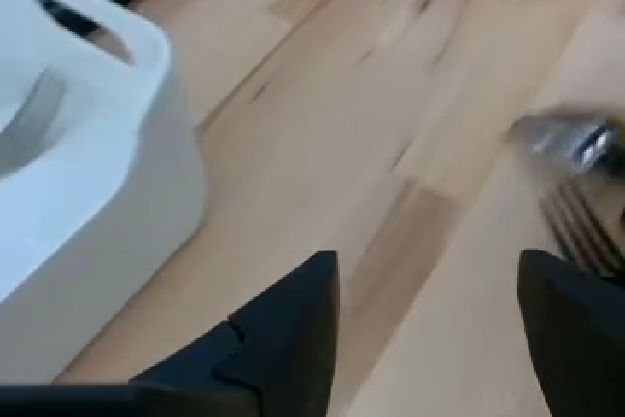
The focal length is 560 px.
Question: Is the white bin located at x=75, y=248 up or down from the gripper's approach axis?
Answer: down

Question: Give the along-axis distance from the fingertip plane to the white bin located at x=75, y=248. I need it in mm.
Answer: 55

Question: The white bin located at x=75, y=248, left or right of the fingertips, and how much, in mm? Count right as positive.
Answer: -104

